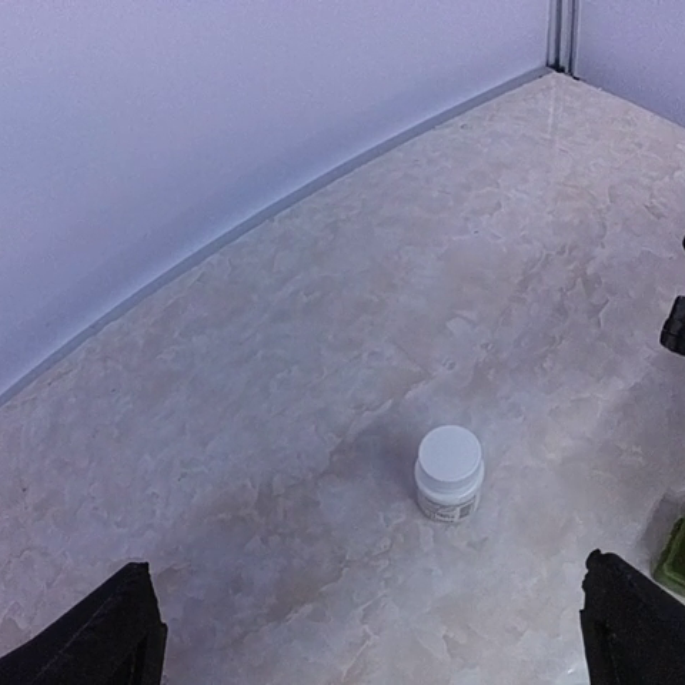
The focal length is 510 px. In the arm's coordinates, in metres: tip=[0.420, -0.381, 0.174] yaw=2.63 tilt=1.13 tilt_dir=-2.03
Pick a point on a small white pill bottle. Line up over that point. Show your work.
Small white pill bottle: pixel (450, 471)
Where the gripper would land: (411, 647)
Error right in the picture: about 0.023 m
Error up in the picture: about 0.071 m
Picture right, in the arm's axes = (cos(yaw), sin(yaw)) = (cos(2.63), sin(2.63)) = (-0.872, 0.490)
Picture up, in the arm's axes = (-sin(yaw), cos(yaw)) = (-0.490, -0.872)
Move = error right * picture right + error up * picture up = 0.023 * (-0.872, 0.490) + 0.071 * (-0.490, -0.872) = (-0.055, -0.051) m
Goal = tip + move = (0.420, -0.381) + (-0.055, -0.051) = (0.365, -0.432) m
Length of the move = sqrt((-0.055)^2 + (-0.051)^2) = 0.075 m
Already lined up (within 0.02 m)? 0.075 >= 0.02, so no
